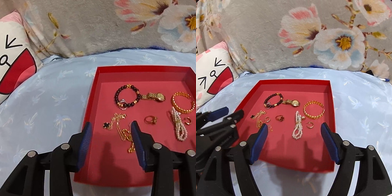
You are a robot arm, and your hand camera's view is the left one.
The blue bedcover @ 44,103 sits 11 inches from the camera.
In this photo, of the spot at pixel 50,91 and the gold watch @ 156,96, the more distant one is the spot at pixel 50,91.
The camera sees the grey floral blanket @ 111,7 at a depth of 11 inches.
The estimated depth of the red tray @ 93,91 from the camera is 9 inches.
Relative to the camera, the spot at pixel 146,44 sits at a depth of 14 inches.
